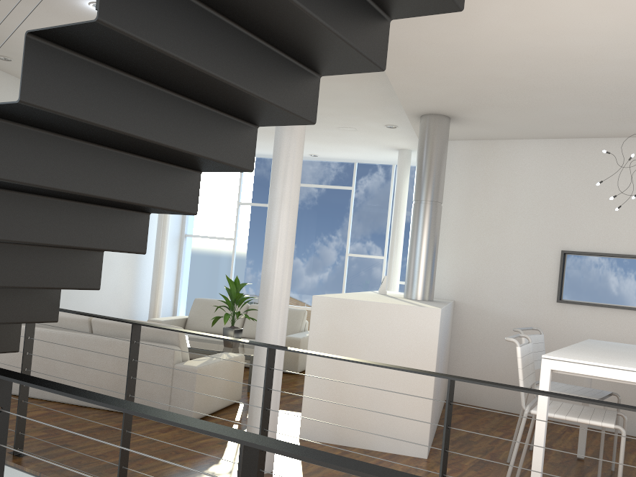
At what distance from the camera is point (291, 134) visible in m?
3.08

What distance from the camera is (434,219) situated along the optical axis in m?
4.62

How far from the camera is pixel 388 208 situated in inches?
321

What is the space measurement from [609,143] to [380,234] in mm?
3675

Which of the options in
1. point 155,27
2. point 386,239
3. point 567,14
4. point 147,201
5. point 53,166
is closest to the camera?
point 155,27

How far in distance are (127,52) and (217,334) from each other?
5249 millimetres

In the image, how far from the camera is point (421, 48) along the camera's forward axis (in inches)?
133

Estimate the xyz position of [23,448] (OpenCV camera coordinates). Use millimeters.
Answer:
(-1396, 996, 3018)

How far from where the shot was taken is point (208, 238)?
871 centimetres

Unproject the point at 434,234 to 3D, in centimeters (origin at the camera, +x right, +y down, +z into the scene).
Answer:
(85, -3, 462)

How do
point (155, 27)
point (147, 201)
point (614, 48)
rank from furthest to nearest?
point (614, 48), point (147, 201), point (155, 27)

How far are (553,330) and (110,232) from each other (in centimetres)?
369

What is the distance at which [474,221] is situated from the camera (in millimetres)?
5305

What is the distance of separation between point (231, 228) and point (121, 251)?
6.23m

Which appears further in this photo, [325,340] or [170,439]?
[325,340]

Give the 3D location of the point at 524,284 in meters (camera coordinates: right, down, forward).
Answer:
(1.65, 0.37, 5.05)

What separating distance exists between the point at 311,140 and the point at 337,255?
1.77m

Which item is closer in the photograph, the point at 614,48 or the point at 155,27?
the point at 155,27

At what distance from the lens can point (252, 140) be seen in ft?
7.56

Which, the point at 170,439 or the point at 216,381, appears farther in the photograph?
the point at 216,381

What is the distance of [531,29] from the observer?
2971 millimetres

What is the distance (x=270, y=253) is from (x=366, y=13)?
1.40 metres

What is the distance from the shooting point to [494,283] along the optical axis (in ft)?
17.0
